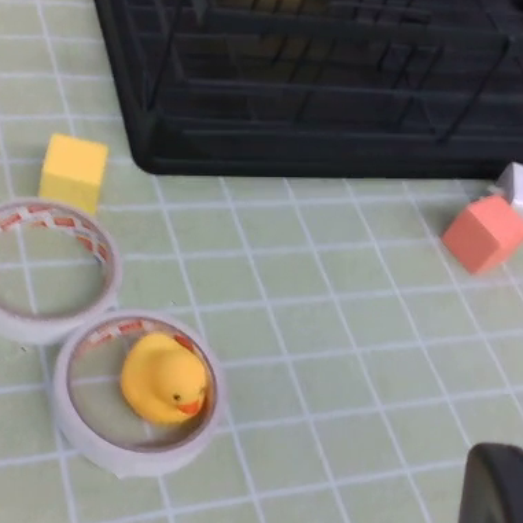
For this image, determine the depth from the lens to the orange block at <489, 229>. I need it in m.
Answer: Looks like 0.557m.
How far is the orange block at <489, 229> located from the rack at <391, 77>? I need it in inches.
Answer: Around 7.2in.
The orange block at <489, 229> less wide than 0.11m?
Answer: Yes
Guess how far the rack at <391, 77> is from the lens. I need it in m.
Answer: I'd estimate 0.677m.
